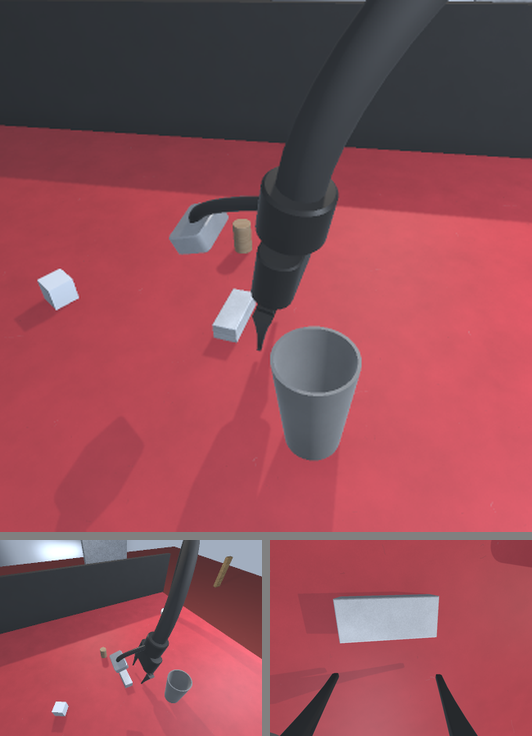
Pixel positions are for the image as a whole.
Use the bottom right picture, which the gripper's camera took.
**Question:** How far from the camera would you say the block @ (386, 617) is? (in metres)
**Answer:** That's 0.100 m.

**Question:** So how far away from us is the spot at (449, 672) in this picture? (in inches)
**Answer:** The spot at (449, 672) sits about 5.8 in away.

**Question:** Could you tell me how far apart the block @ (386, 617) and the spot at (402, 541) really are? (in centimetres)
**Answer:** Just about 5.4 cm.

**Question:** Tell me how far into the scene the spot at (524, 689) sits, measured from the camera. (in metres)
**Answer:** The camera is 0.169 m from the spot at (524, 689).

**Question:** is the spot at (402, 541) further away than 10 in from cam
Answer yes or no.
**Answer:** No.

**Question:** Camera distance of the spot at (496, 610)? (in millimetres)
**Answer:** It's roughly 134 mm from the lens.

